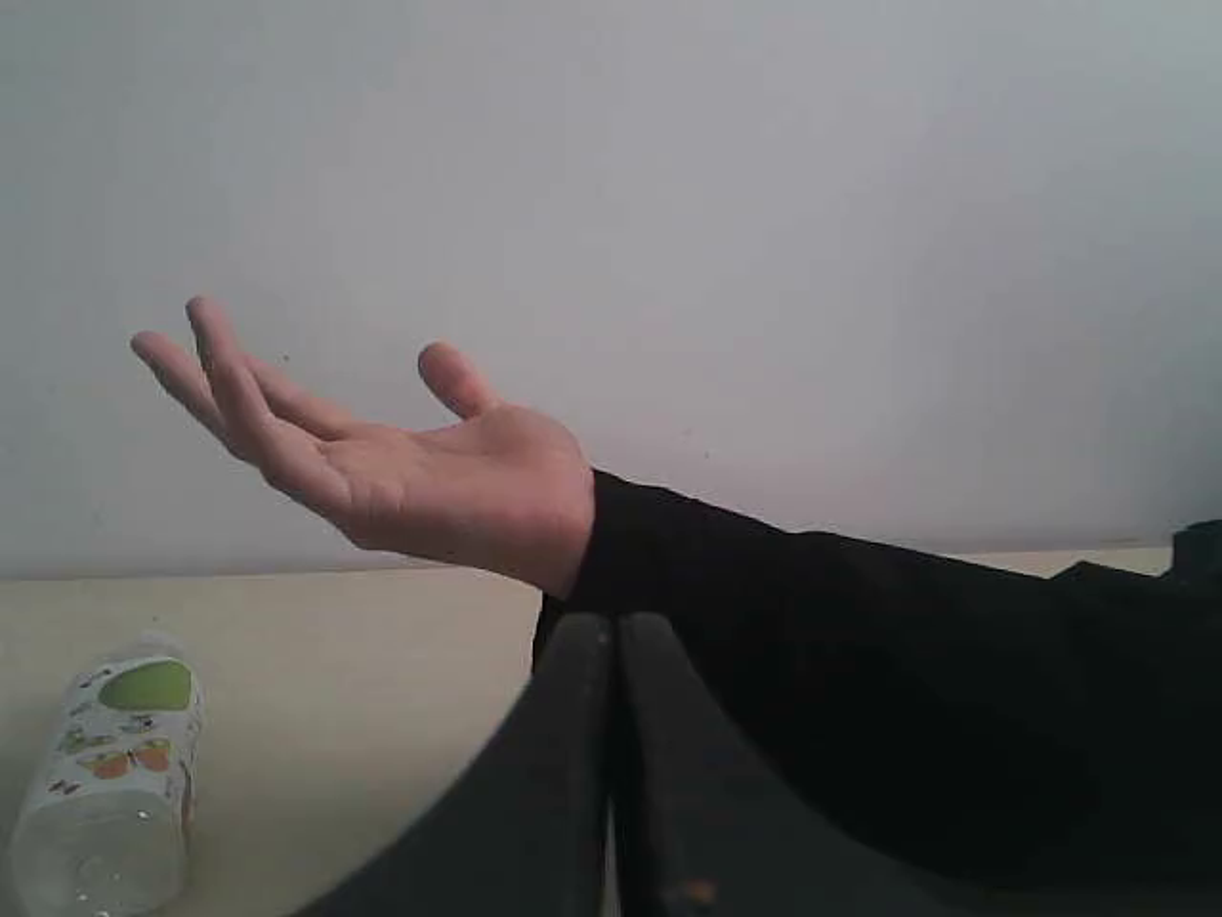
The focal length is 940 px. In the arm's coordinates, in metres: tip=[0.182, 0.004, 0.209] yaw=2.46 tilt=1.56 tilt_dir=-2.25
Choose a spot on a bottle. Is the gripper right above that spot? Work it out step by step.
Bottle: pixel (100, 839)
Spot straight below the gripper: below the image
Offset right in the image: about -0.207 m
Offset up in the image: about 0.195 m
Image right, in the arm's axes = (cos(yaw), sin(yaw)) = (cos(2.46), sin(2.46)) = (-0.777, 0.630)
Image up, in the arm's axes = (-sin(yaw), cos(yaw)) = (-0.630, -0.777)
Move = offset right * image right + offset up * image up = -0.207 * (-0.777, 0.630) + 0.195 * (-0.630, -0.777) = (0.038, -0.282) m
Target = tip + move = (0.182, 0.004) + (0.038, -0.282) = (0.220, -0.278) m
Distance to move = sqrt(0.038^2 + (-0.282)^2) = 0.285 m
Lined up (within 0.02 m)? 0.285 >= 0.02, so no
